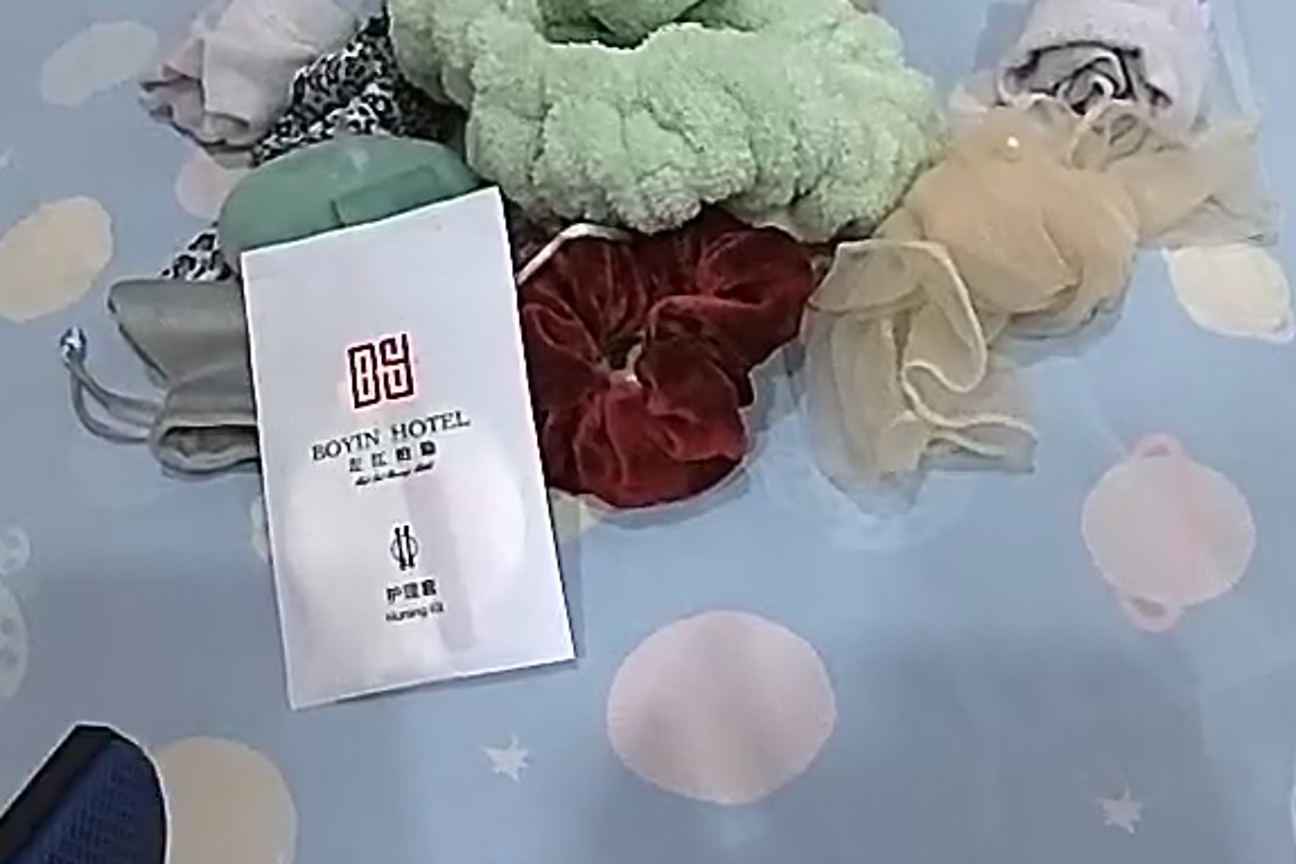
- Which way would a fan aimed from the white packet at (x=407, y=517) at the red scrunchie push the air, left or right as seen by the camera? Answer in JSON.
- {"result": "right"}
- Scanning the picture left to right like English text, which would you reach first, the red scrunchie or the white packet at (x=407, y=517)? Answer in JSON.
- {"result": "the white packet"}
- Rejecting the object shown higher in the frame, which of the white packet at (x=407, y=517) or the red scrunchie would be chosen? Answer in JSON.
- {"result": "the white packet"}
